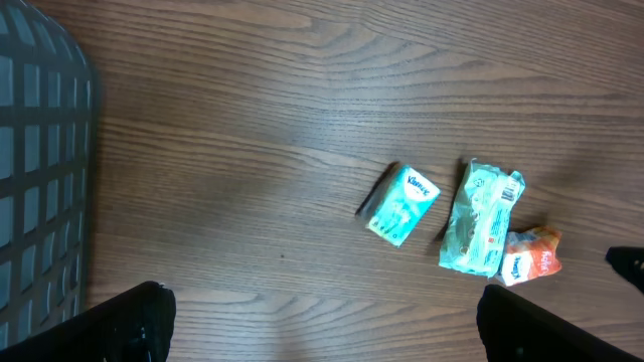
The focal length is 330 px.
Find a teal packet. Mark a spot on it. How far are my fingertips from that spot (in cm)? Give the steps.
Where the fingertips would meet: at (320, 297), depth: about 9.5 cm
Teal packet: at (490, 190), depth: about 34.2 cm
Ahead = object depth - fingertip depth = 34.2 - 9.5 = 24.7 cm
Right of the fingertips: about 17.7 cm
Down from the fingertips: about -2.4 cm
Distance = sqrt(ahead^2 + right^2 + down^2) = sqrt(24.7^2 + 17.7^2 + (-2.4)^2) = 30.5 cm
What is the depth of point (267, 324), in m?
0.357
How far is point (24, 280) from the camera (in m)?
0.188
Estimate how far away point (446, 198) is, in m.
0.365
